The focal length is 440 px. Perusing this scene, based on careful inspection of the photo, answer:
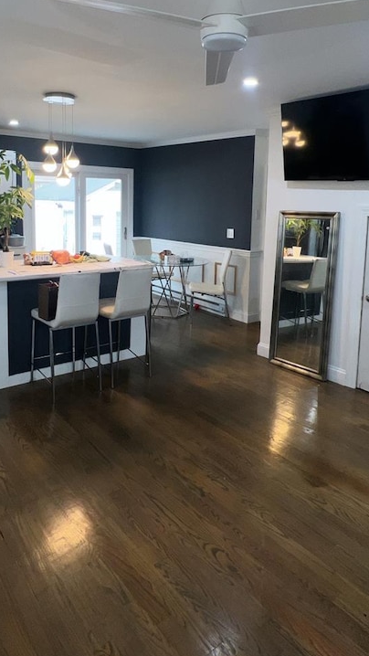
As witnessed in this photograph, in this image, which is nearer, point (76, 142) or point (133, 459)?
point (133, 459)

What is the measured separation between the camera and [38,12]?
6.59ft

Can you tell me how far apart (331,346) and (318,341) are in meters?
0.13

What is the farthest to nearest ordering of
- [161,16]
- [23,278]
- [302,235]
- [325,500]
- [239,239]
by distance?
1. [239,239]
2. [302,235]
3. [23,278]
4. [325,500]
5. [161,16]

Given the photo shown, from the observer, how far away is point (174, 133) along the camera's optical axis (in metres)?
6.31

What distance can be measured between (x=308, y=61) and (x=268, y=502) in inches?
110

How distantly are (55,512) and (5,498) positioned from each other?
1.01ft

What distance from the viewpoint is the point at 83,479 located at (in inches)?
110

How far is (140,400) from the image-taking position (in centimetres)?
385

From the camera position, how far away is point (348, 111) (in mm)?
3584

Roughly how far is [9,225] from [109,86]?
2.90m

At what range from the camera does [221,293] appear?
6052 mm

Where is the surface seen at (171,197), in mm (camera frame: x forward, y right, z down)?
(7315, -228, -2246)

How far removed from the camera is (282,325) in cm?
479

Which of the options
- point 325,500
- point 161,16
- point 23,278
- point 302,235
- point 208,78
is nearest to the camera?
point 161,16

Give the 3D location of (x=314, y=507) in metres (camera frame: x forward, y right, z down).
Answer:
(2.70, 0.71, 0.96)

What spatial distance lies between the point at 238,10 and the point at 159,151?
19.9ft

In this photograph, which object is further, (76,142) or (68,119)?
(76,142)

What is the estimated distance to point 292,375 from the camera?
184 inches

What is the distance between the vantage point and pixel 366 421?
3.76 m

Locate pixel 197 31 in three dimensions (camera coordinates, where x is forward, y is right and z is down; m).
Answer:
(2.22, 0.08, -1.64)

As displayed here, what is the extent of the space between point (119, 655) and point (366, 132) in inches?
147

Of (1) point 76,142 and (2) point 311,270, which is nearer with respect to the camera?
(2) point 311,270
